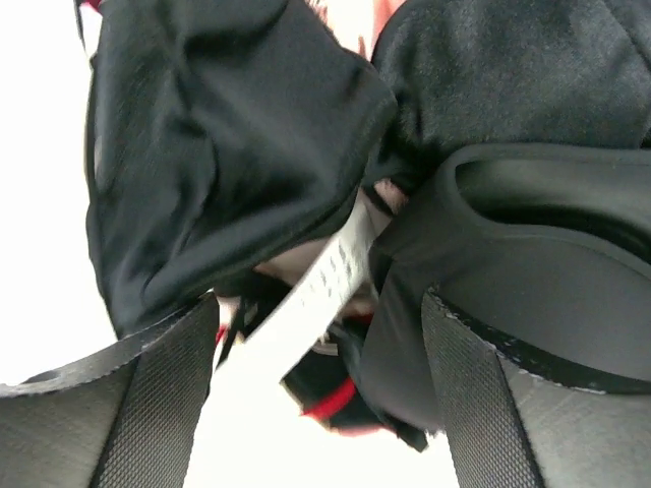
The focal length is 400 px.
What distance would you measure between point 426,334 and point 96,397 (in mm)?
104

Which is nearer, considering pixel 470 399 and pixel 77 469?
pixel 77 469

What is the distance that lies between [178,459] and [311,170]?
0.088 meters

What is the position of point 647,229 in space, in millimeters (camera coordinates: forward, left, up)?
(109, -90, 4)

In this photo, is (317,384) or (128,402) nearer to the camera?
(128,402)

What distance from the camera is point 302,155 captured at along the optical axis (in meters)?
0.117

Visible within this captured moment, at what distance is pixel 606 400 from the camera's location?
52 mm

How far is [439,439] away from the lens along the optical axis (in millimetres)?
227

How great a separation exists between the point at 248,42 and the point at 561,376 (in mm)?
129

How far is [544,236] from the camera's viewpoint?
10.8 cm

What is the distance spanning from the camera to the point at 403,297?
0.435 feet

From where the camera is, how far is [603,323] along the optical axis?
0.113m

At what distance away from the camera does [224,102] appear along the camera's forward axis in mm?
133

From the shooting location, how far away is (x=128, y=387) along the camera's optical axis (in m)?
0.079

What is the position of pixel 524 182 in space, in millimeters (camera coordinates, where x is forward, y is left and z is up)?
(113, -58, 18)

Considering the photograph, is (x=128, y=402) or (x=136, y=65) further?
(x=136, y=65)

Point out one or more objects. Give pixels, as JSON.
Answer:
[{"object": "bra", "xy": [224, 153]}]

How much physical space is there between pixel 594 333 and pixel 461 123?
7.2cm
